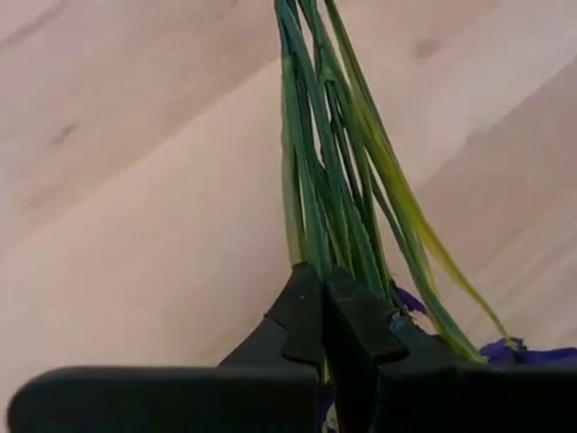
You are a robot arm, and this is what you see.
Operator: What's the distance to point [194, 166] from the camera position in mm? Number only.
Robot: 188
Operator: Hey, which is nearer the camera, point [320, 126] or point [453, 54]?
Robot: point [320, 126]
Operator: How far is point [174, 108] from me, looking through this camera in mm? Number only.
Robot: 192
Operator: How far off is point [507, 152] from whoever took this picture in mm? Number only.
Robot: 195
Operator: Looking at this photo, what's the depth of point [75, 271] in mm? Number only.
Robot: 176
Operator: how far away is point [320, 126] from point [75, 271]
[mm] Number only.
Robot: 132
